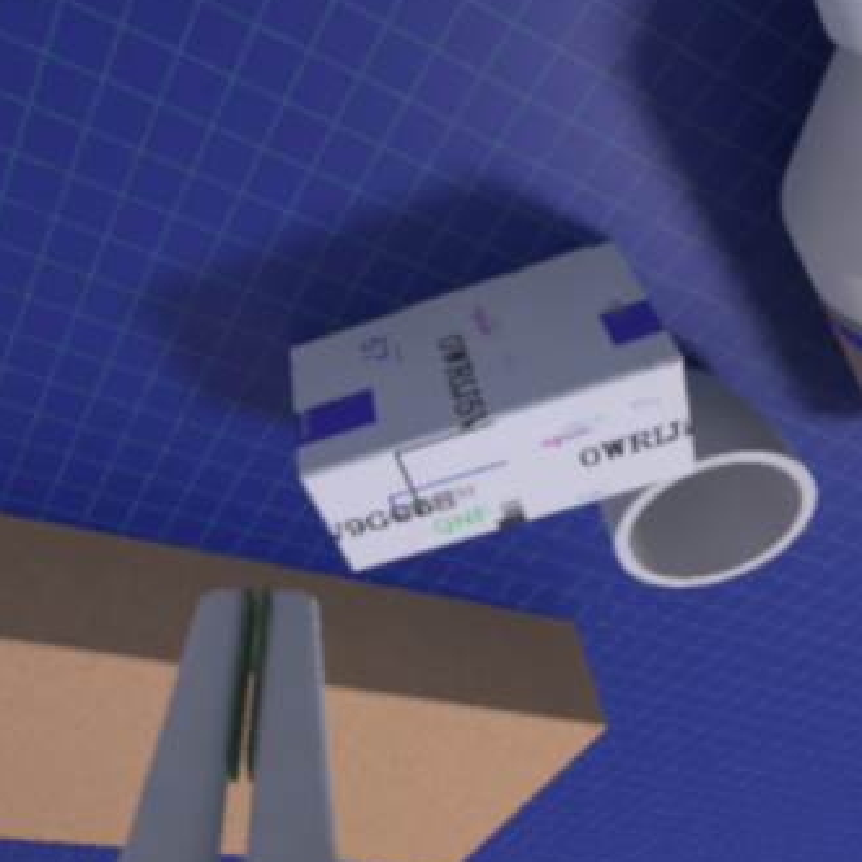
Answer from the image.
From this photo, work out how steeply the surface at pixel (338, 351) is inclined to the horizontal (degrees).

about 90°

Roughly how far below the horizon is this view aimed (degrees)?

about 46°

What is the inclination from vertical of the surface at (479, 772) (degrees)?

about 90°

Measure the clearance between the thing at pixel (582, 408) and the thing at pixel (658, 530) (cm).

about 0.5 centimeters

